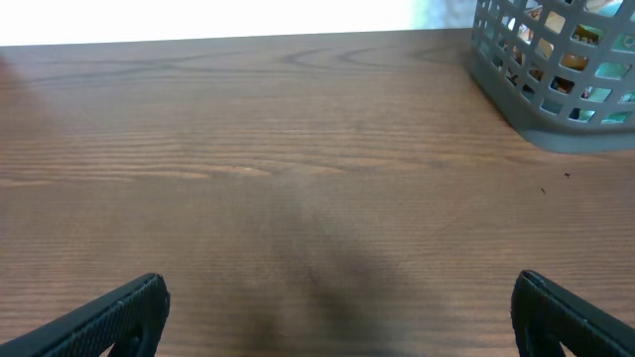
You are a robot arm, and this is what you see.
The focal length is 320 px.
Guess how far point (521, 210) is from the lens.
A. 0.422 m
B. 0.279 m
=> B
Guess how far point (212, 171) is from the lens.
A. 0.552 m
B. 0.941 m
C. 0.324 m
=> C
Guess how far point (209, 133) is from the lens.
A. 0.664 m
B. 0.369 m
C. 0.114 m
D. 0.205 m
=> B
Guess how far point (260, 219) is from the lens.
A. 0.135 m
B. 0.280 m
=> B
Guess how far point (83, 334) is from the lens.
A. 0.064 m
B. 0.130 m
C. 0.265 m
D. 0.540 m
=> A
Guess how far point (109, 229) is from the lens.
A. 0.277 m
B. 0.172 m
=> A
